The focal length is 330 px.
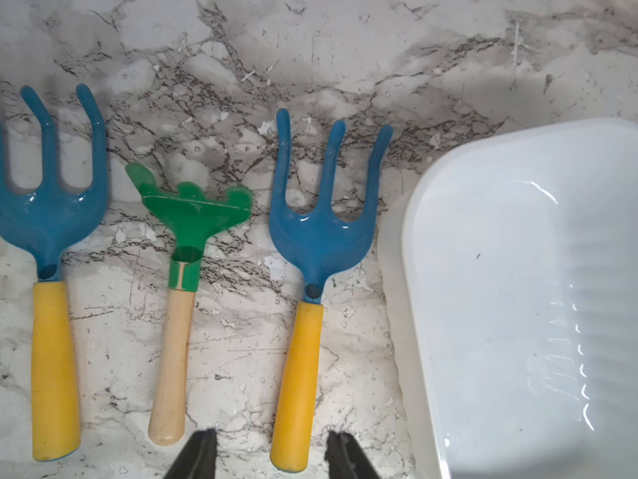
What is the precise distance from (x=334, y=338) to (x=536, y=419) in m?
0.17

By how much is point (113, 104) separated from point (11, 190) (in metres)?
0.08

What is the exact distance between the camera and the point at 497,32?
27.1 centimetres

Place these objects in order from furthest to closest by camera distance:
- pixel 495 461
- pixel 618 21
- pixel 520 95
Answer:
pixel 618 21
pixel 520 95
pixel 495 461

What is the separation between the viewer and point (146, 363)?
201mm

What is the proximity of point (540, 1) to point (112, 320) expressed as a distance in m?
0.38

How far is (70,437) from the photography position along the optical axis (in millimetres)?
173

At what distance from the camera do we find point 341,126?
230 mm

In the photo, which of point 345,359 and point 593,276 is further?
point 593,276

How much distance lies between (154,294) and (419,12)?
0.865 ft

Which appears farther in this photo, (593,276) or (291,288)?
(593,276)

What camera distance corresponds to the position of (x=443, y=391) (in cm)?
24.6

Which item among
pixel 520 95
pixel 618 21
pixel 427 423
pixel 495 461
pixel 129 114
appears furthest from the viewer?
pixel 618 21

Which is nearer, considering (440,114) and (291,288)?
(291,288)

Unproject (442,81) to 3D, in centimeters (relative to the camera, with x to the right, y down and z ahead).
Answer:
(8.6, -10.5, 25.9)

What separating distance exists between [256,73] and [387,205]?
0.412ft

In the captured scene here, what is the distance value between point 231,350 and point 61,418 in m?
0.11

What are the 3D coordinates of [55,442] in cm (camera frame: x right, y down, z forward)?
(-15.8, 11.4, 16.7)

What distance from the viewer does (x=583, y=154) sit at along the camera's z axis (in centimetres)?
22.1

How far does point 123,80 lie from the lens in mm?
206

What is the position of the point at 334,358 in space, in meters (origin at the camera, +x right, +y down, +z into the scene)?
(0.010, 0.080, 0.232)

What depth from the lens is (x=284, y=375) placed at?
210 mm

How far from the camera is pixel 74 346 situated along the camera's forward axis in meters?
0.19
